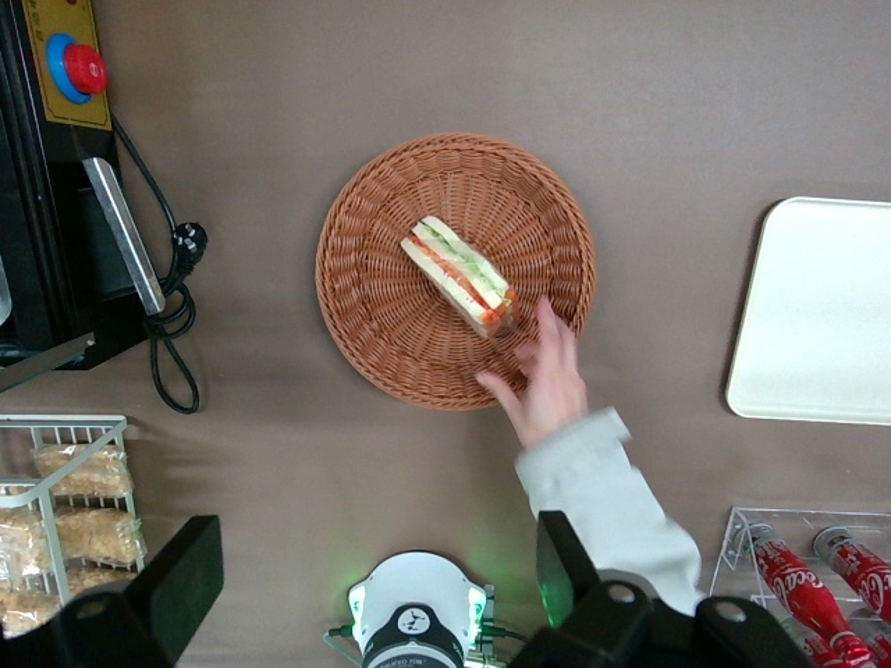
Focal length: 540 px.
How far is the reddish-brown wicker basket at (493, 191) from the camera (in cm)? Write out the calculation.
True size: about 28.9 cm
Edge pixels: (352, 363), (552, 173)
Apparent size = sqrt((552 - 352)^2 + (363 - 173)^2) = 276 px
Depth = focal length * true size / apparent size = 540 * 28.9 / 276 = 56.5 cm
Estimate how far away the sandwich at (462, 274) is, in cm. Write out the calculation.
True size: about 5.6 cm
Edge pixels: (441, 294), (484, 256)
Apparent size = sqrt((484 - 441)^2 + (294 - 256)^2) = 57 px
Depth = focal length * true size / apparent size = 540 * 5.6 / 57 = 53.1 cm
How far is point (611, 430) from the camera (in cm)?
48.5
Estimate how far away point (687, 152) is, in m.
0.584
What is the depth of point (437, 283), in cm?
54.5
